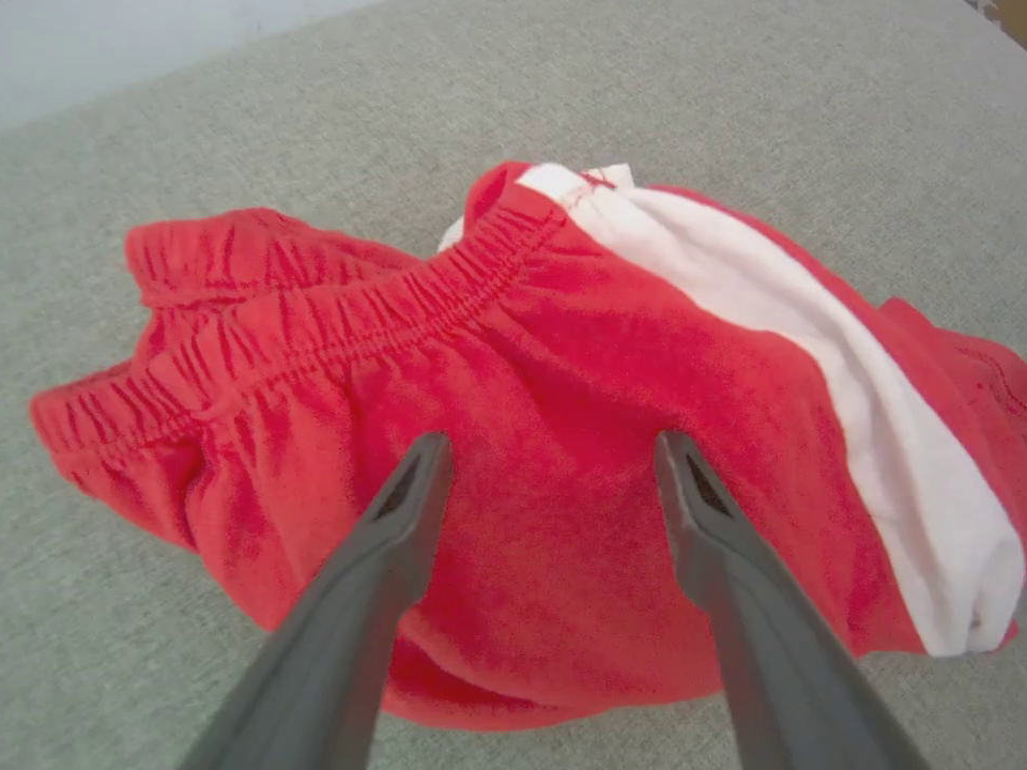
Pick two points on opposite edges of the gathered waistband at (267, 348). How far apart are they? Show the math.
Actual size: about 12.7 cm
Opposite edges: (54, 454), (557, 206)
Apparent size = sqrt((557 - 54)^2 + (454 - 206)^2) = 561 px
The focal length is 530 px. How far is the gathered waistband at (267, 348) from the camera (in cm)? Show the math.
Depth = focal length * actual size / apparent size = 530 * 12.7 / 561 = 12.0 cm
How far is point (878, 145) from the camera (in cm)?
25.1
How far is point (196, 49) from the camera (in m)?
0.205
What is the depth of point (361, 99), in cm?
20.0
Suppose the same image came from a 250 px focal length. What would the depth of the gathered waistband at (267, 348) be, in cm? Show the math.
Depth = focal length * actual size / apparent size = 250 * 12.7 / 561 = 5.7 cm
